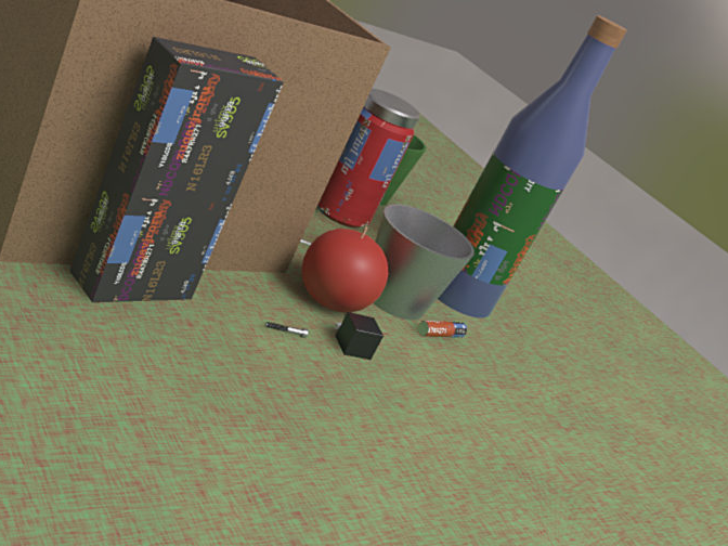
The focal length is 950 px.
Point (327, 298) and the jar at (368, 159): how much farther off is the second one (cm)? Format: JSON

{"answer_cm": 16.4}

camera to the cup at (415, 262) distance pls
Report lengths in cm. Format: JSON

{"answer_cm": 83.1}

Of the two, the bottle at (528, 176) and point (65, 510), which one is farther back? Format: JSON

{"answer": "bottle at (528, 176)"}

Find the real distance, not the image one, between the battery at (442, 328) and the bottle at (528, 176). Report lengths in cm. Format: JSON

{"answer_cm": 16.1}

